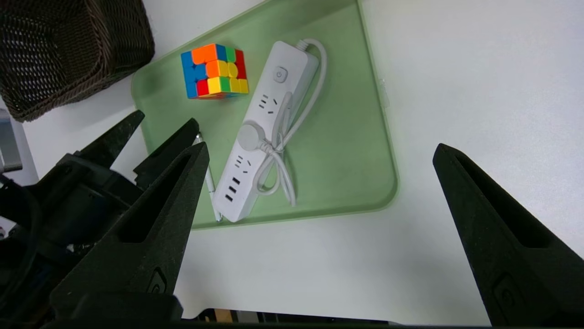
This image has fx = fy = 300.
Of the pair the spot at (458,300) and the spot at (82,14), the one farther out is the spot at (82,14).
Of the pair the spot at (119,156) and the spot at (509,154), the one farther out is the spot at (119,156).
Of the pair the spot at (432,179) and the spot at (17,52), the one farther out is the spot at (17,52).
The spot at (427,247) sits 0.33 metres from the camera.
